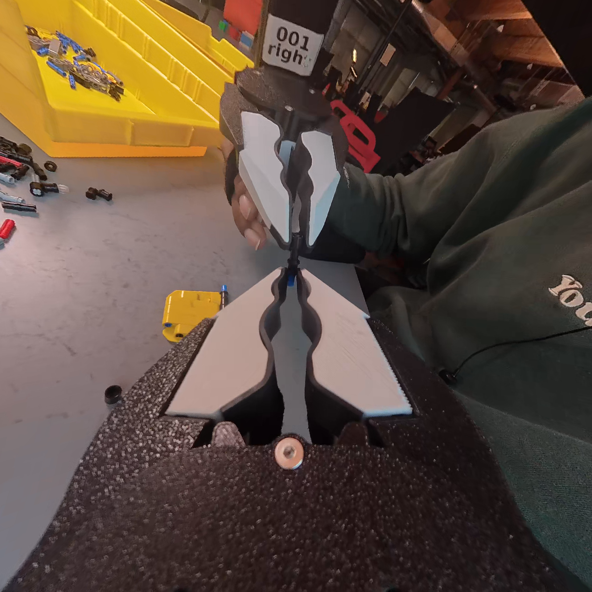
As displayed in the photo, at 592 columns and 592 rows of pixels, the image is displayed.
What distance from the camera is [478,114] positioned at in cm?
483.3

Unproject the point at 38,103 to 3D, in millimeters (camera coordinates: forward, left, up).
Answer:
(184, 191, 142)

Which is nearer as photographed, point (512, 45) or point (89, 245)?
point (89, 245)

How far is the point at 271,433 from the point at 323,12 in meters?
0.276

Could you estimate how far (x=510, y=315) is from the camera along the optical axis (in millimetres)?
202

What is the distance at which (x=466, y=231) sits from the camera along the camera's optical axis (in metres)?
0.297

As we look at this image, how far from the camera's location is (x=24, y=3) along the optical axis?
310 millimetres

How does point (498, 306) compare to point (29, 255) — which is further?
point (498, 306)

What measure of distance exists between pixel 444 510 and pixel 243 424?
0.156ft

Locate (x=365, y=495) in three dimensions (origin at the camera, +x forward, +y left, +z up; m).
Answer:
(0.046, -0.013, -0.037)

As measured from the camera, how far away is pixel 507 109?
454.7 cm

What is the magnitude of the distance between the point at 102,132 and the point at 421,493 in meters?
0.314

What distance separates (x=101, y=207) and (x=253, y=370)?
22.9 centimetres

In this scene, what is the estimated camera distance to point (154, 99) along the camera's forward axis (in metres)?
0.356

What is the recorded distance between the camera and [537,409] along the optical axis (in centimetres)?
16.9

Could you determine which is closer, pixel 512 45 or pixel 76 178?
pixel 76 178

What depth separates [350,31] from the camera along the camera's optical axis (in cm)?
439.1

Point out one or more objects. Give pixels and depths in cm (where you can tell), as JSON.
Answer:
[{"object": "yellow bin", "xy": [128, 105]}, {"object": "small blue pin", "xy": [290, 280]}, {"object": "dark green sweatshirt", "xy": [496, 240], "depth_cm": 24.1}, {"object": "grey table", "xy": [128, 272], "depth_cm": 18.9}, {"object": "small black ring", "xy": [113, 393]}]
